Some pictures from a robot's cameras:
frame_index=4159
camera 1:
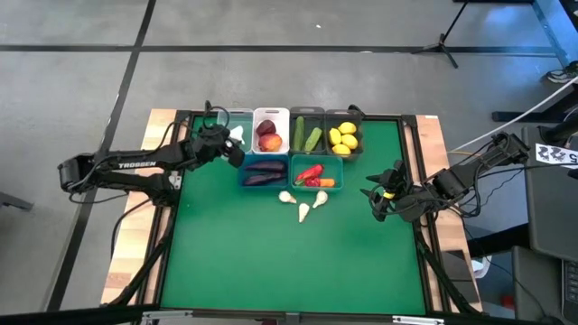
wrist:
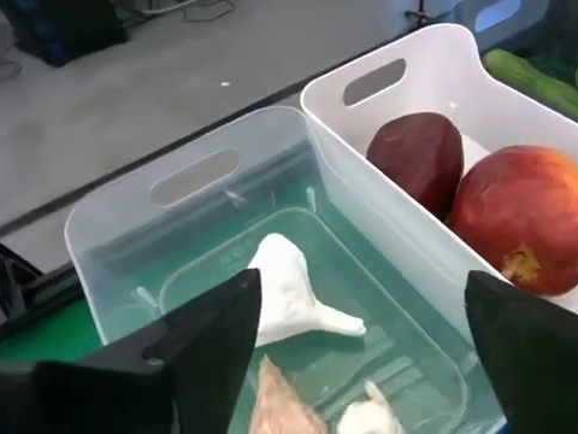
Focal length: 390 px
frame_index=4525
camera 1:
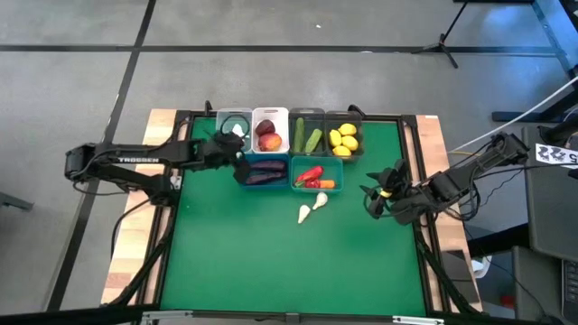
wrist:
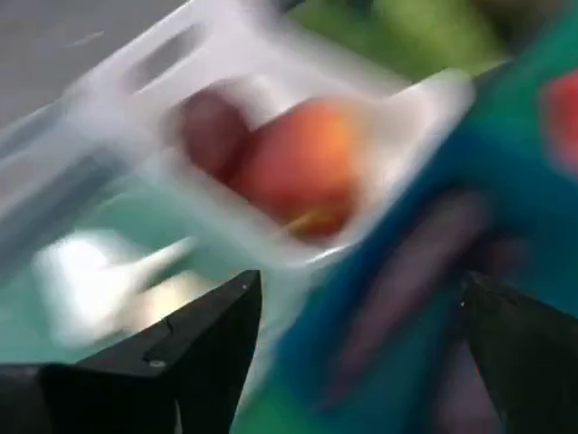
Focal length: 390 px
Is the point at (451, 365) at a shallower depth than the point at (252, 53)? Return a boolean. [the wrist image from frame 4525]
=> true
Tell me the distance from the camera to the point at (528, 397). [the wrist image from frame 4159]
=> 7.3 cm
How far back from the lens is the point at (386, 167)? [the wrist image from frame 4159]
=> 22.5 cm
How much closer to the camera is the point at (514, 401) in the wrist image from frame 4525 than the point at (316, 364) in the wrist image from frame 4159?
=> 14.1 cm
